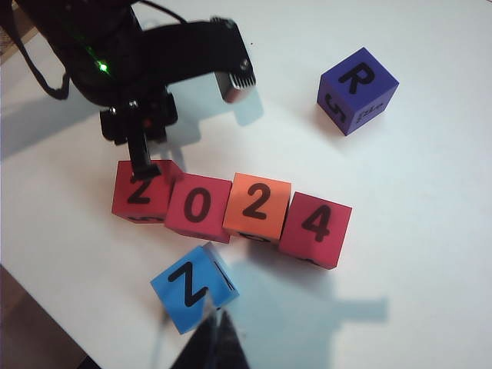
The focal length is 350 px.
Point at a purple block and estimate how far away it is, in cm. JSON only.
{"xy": [358, 89], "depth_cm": 32.1}
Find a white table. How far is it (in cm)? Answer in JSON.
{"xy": [430, 231], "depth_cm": 32.9}
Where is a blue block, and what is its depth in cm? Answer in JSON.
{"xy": [192, 287], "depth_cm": 28.5}
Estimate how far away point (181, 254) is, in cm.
34.4
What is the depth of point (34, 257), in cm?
35.7
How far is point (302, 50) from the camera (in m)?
0.40
